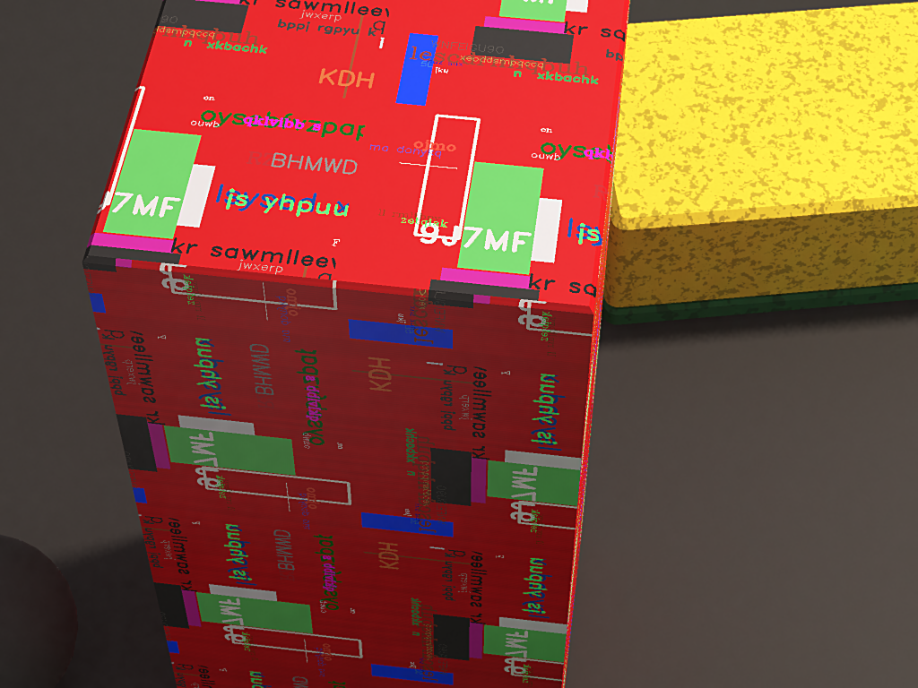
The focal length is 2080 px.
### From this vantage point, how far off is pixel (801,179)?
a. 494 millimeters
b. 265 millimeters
a.

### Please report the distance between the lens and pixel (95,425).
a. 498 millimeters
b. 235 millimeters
a.

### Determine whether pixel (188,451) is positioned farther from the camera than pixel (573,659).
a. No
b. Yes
a.

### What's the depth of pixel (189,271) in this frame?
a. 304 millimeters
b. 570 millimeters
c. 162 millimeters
a.

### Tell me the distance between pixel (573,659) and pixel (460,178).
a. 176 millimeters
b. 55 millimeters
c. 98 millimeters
a.

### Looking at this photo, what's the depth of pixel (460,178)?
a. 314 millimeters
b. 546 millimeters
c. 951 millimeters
a.

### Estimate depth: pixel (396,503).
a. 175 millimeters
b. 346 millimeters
b.

